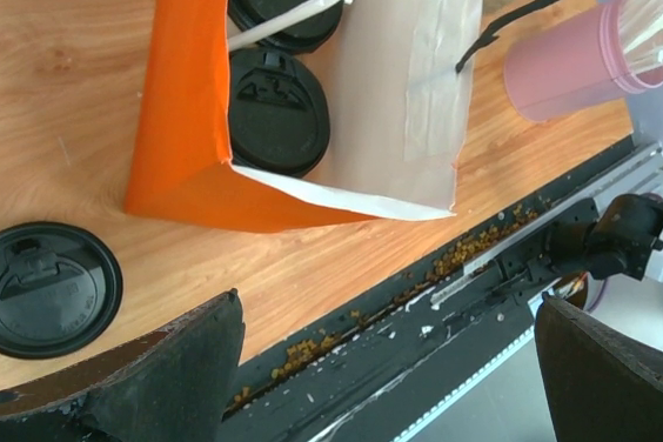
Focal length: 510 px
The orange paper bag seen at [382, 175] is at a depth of 29.0cm.
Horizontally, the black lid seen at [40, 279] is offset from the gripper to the left.
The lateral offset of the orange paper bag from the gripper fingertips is 0.5cm to the left.
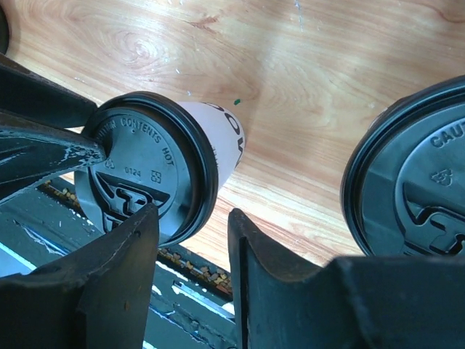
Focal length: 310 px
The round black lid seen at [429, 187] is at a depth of 11.3cm.
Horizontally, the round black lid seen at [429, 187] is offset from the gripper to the right.
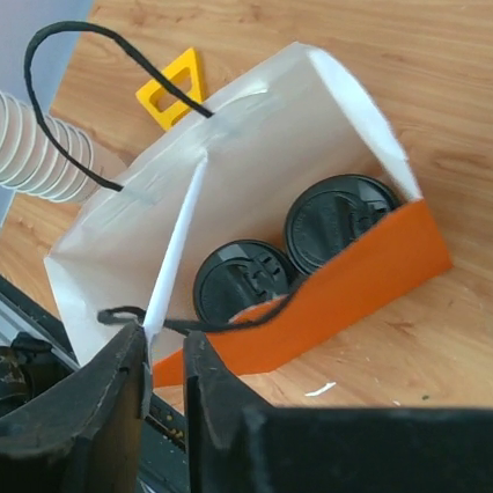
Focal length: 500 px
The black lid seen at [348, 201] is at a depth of 37.0cm.
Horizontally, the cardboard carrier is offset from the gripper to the right.
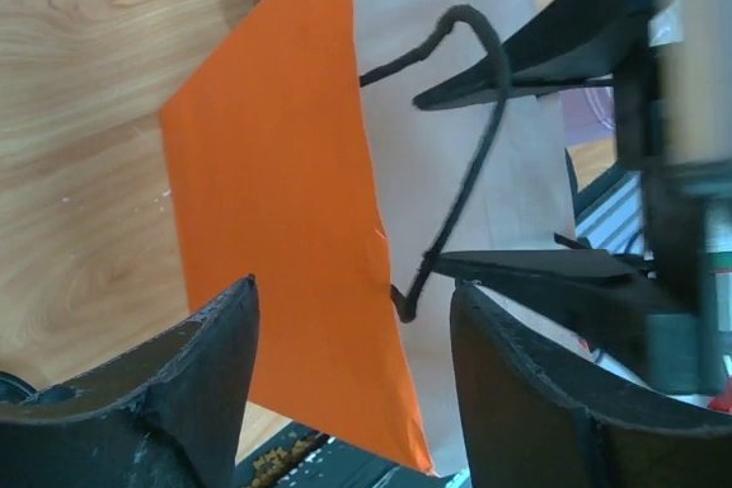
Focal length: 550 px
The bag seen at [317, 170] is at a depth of 22.4cm.
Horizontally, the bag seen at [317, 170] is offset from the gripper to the left.
